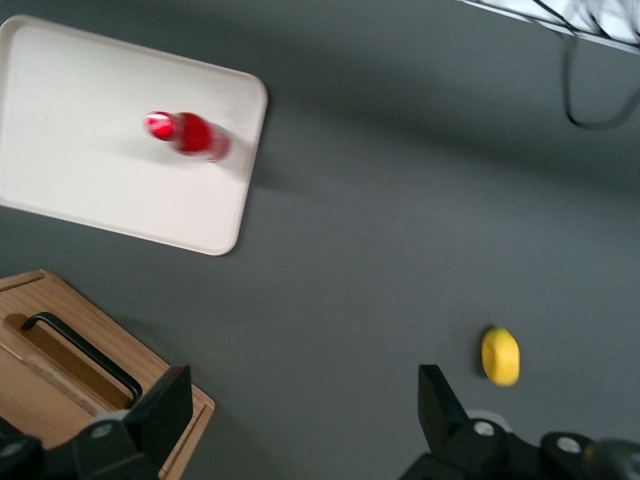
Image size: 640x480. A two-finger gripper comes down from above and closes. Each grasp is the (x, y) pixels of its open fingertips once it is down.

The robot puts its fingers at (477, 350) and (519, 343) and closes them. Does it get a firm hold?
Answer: Yes

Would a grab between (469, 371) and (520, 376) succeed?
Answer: Yes

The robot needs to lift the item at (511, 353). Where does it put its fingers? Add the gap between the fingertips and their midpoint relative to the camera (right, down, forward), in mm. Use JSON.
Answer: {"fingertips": [[471, 350], [524, 351]], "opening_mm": 83, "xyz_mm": [269, 172, 596]}

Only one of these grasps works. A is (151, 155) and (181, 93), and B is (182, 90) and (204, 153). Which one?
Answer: A

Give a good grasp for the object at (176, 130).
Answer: [[166, 105], [174, 156]]

